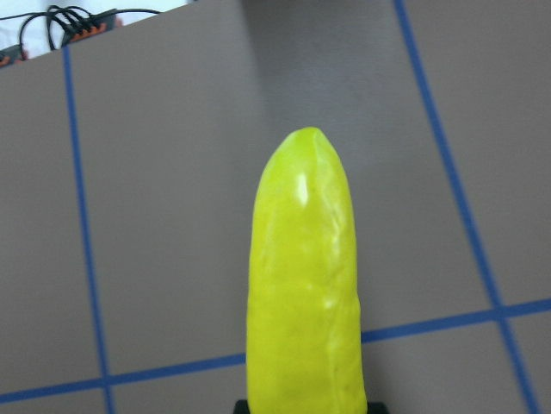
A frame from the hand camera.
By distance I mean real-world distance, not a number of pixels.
what is distance between point [491, 118] and point [157, 329] -> Estimated: 40.1 centimetres.
Guess how far point [123, 40] is from the lens. -> About 48.9 centimetres.
Measure the straight-line distance from point [151, 118] to point [123, 40]. -> Somewhere around 11.3 centimetres.
